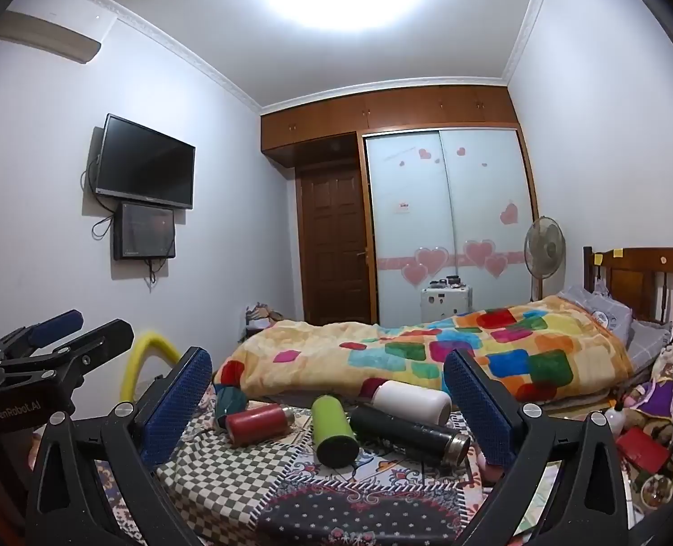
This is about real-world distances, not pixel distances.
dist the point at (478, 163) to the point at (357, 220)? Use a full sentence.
The estimated distance from the point at (357, 220) to the point at (478, 163) is 143 centimeters.

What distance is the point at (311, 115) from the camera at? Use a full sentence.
Judging by eye, the point at (311, 115) is 242 centimeters from the camera.

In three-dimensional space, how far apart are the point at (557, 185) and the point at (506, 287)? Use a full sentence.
The distance separating the point at (557, 185) and the point at (506, 287) is roughly 96 centimeters.

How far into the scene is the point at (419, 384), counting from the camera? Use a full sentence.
From the lens, the point at (419, 384) is about 73 centimeters away.

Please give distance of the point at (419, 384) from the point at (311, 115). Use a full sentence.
Between the point at (419, 384) and the point at (311, 115), the distance is 256 centimeters.

